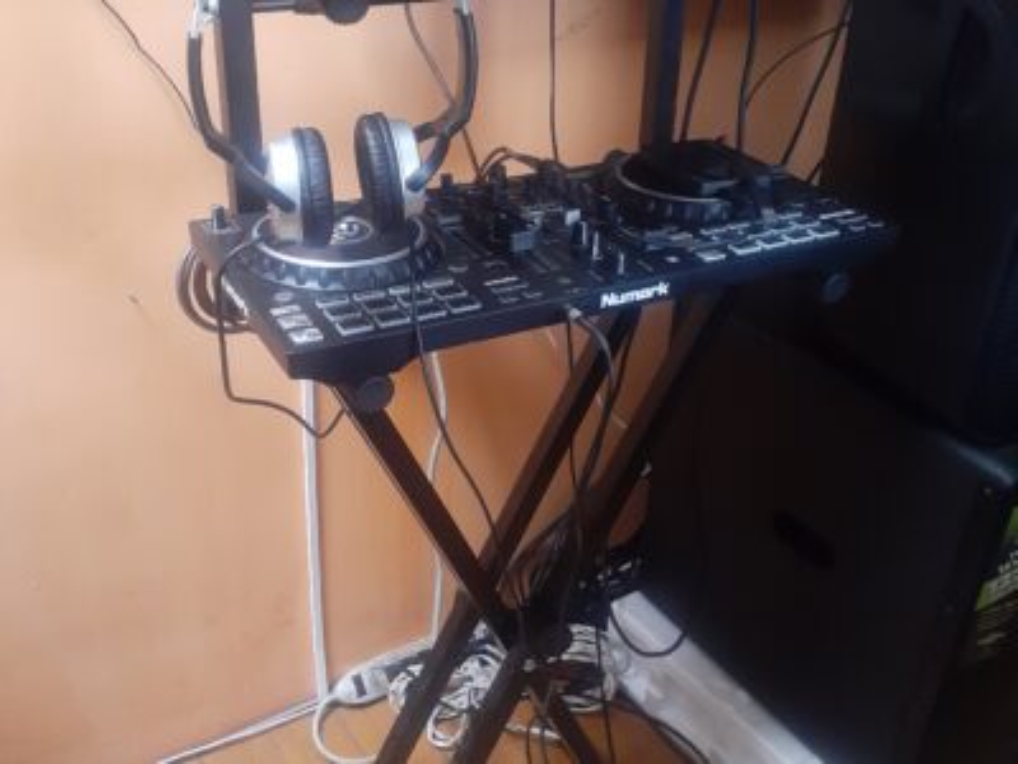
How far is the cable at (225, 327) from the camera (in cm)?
61.0
